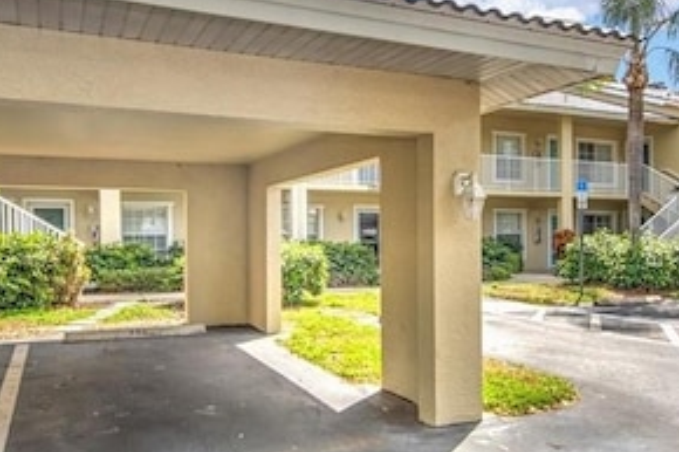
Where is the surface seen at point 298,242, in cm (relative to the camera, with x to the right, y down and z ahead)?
(-116, 47, 1700)

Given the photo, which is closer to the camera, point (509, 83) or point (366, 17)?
point (366, 17)

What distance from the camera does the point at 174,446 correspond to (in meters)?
5.22

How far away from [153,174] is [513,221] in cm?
1603

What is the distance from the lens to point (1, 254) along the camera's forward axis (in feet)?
43.7

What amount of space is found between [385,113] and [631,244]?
14.4m

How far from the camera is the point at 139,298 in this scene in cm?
1570

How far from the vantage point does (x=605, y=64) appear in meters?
5.16

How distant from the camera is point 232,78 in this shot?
4.62 meters

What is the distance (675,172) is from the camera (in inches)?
1005

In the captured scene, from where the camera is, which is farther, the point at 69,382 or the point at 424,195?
the point at 69,382

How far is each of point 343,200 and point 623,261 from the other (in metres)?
8.80

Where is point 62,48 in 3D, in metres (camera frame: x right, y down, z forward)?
(-1.81, -1.15, 4.03)

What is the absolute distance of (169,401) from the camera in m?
6.56

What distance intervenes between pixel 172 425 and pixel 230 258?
6090 millimetres

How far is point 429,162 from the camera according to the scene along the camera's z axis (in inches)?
221

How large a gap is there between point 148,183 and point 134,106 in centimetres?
695

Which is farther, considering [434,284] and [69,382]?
[69,382]

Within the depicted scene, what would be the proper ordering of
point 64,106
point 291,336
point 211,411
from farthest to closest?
1. point 291,336
2. point 211,411
3. point 64,106

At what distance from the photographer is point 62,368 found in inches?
316

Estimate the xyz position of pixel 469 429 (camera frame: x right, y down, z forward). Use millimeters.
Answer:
(1165, 1858, 5674)

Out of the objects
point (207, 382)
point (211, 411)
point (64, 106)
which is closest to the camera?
point (64, 106)

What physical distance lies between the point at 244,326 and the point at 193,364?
3219 mm
